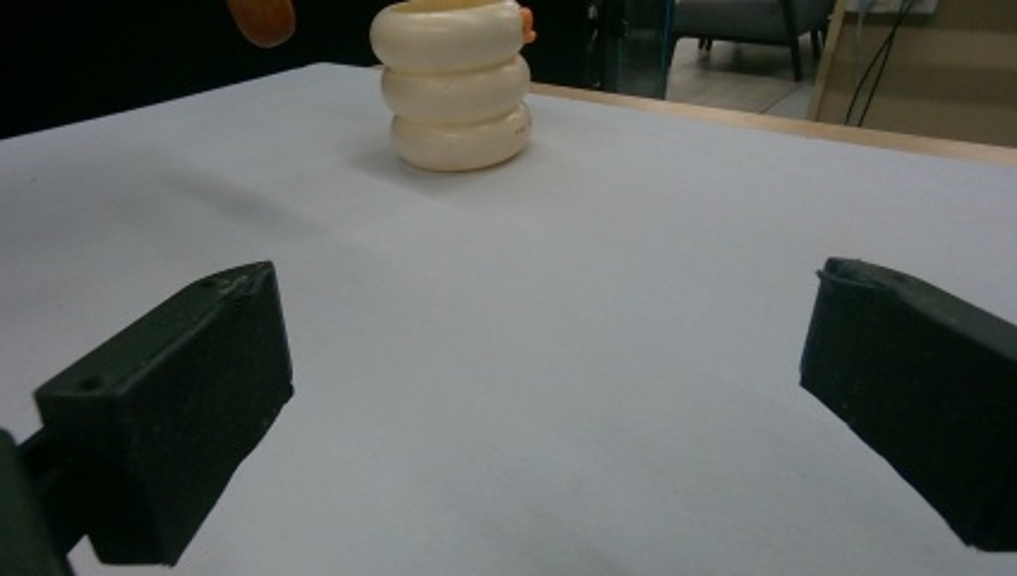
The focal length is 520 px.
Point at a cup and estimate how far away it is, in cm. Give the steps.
Location: (461, 92)
Opposite edges: (382, 85), (528, 85)
Size in pixels = 528 - 382 = 146 px
Real size: about 9.7 cm
Distance = focal length * real size / size in pixels = 520 * 9.7 / 146 = 34.5 cm
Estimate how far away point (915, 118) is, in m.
1.208
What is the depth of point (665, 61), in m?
2.055
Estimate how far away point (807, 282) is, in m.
0.231
